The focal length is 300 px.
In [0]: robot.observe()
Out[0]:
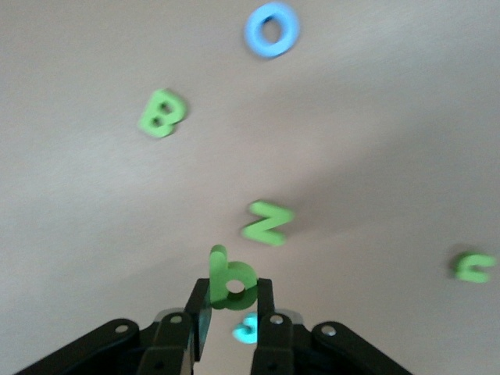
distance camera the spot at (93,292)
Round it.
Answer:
Approx. 25 centimeters
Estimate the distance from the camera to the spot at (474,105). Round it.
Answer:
Approx. 22 centimeters
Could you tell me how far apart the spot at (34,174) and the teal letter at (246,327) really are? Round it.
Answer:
Approx. 21 centimeters
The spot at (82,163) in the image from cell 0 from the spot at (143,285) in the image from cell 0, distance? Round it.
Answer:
Approx. 11 centimeters
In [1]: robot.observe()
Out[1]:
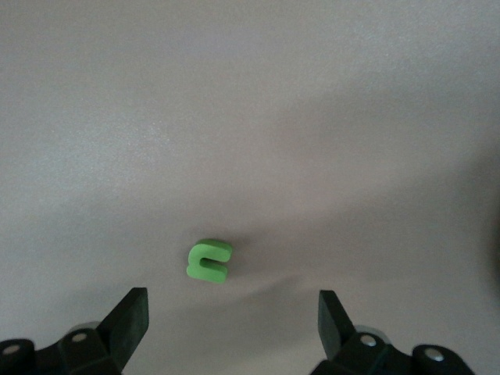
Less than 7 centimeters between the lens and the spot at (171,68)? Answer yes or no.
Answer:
No
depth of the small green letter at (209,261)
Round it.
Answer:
Approx. 18 centimeters
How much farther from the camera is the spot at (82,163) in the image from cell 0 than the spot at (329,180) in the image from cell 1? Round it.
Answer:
6 centimeters
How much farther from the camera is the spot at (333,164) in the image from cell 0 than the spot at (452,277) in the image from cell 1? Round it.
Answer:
5 centimeters
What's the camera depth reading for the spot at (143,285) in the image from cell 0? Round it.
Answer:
Approx. 25 centimeters
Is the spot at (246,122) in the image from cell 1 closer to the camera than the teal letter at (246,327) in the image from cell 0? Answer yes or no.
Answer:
Yes
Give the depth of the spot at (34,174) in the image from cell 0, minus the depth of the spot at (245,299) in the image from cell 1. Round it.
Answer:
4 centimeters
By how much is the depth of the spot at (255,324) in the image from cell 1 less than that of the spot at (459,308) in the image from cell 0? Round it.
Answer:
6 centimeters
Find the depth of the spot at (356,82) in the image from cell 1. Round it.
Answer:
Approx. 16 centimeters
